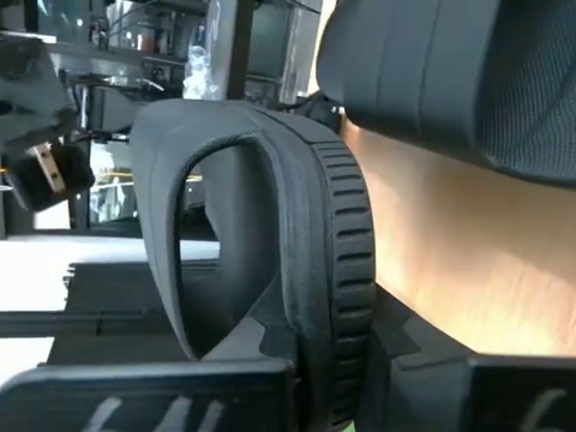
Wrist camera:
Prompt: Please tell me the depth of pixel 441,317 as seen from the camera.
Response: ~209 millimetres

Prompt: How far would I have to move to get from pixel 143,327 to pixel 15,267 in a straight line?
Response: ~3397 millimetres

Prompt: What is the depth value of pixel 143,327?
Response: ~683 millimetres

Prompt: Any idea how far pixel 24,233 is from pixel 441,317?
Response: ~4306 millimetres

